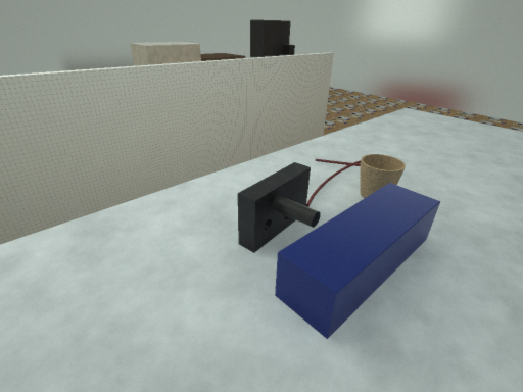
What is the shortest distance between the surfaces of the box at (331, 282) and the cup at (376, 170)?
3.8 cm.

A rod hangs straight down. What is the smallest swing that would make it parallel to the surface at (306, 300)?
0 degrees.

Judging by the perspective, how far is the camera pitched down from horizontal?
30 degrees.

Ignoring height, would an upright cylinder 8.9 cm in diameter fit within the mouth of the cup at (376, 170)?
No.

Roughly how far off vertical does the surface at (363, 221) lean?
90 degrees.

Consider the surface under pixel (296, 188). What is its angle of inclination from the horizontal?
90 degrees.

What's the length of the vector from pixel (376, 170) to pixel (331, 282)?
26.4 cm.

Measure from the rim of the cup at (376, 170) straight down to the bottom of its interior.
6.0 cm.

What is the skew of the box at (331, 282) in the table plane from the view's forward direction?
47 degrees.

